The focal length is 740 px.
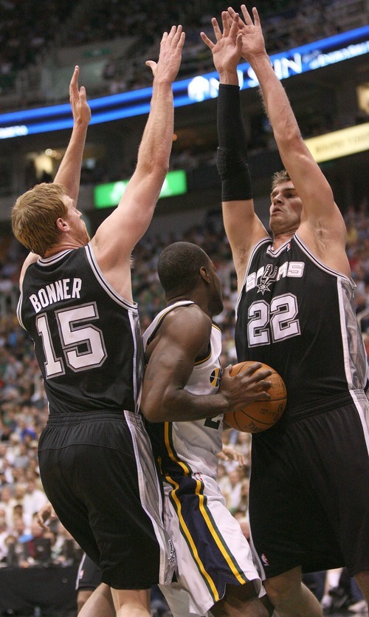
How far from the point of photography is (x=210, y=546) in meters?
3.50

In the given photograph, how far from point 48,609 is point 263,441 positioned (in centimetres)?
621

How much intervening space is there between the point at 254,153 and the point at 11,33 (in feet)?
41.9

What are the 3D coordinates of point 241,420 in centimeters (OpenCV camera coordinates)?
(31, 61, 403)

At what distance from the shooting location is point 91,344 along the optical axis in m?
3.66

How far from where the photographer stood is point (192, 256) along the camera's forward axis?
399cm

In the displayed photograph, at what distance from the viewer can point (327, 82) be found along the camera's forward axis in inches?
848

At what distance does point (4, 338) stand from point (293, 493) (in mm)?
17365

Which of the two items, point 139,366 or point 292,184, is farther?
point 292,184

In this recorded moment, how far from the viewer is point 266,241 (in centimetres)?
473

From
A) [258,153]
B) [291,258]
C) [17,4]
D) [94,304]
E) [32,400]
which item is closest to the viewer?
[94,304]

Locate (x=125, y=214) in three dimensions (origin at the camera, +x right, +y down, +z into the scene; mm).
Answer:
(-303, -478, 3787)

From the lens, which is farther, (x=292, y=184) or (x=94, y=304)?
(x=292, y=184)

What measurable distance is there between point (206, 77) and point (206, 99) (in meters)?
0.59

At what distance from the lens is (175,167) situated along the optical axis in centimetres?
2261

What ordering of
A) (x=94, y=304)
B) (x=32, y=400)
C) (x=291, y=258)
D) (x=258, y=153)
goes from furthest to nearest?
(x=258, y=153)
(x=32, y=400)
(x=291, y=258)
(x=94, y=304)

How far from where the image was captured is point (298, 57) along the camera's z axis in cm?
1998

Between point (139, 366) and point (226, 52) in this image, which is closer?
point (139, 366)

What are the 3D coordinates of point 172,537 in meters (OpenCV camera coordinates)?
(-0.06, 1.11, 3.60)

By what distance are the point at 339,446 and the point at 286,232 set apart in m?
1.44

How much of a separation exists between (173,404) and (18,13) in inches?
1119

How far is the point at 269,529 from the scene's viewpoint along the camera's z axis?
4.16 m

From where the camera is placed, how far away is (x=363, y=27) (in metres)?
19.0
